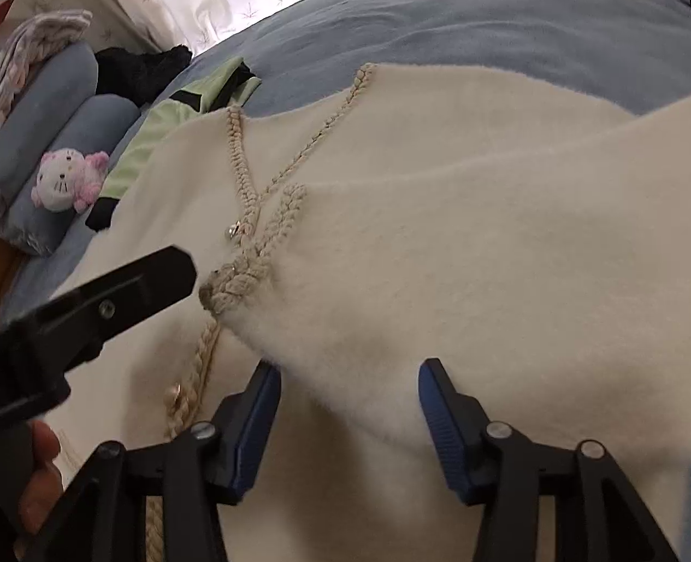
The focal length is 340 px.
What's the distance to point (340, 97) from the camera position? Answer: 0.296 meters
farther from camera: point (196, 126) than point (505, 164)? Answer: yes
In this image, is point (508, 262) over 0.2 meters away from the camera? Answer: no
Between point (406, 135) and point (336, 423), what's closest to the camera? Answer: point (336, 423)
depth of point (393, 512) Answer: 0.108 meters
